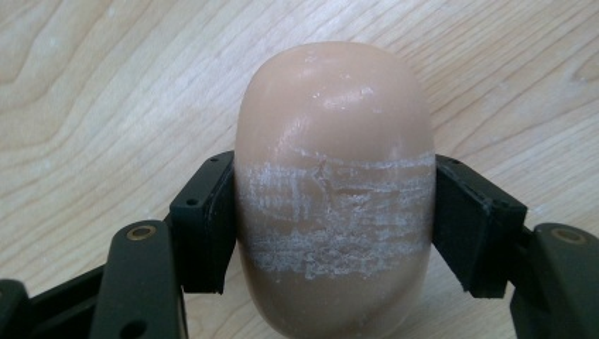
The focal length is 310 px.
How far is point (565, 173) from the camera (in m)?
0.114
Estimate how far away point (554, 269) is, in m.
0.053
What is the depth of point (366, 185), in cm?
6.6
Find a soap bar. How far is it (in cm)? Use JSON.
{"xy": [335, 150], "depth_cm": 6.5}
